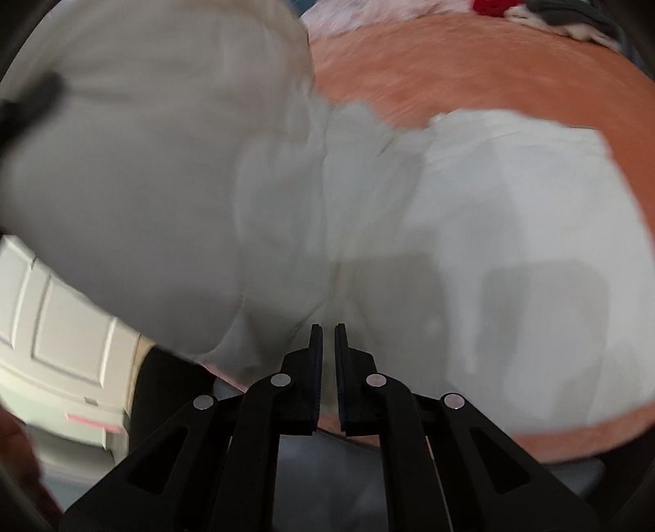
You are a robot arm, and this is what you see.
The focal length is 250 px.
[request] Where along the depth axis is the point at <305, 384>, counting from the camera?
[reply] Approximately 7.3 cm.
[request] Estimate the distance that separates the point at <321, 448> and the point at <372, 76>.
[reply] Approximately 62.7 cm.
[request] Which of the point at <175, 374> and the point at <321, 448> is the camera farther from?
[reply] The point at <175, 374>.
